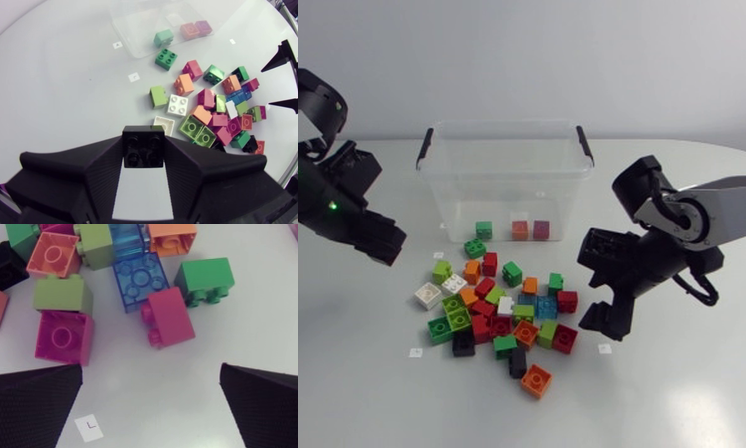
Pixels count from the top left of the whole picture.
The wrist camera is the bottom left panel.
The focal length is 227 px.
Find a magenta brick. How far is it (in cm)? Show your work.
Location: (170, 317)
Edge pixels: (156, 291), (174, 343)
Span in the image = sqrt((174 - 156)^2 + (343 - 291)^2) = 55 px
Physical span: about 3.1 cm
Depth = focal length * physical span / span in the image = 227 * 3.1 / 55 = 12.8 cm
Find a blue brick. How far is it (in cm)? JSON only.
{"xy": [136, 273], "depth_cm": 14.4}
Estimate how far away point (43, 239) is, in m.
0.14
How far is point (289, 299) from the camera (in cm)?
16.9
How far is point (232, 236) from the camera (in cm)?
17.9
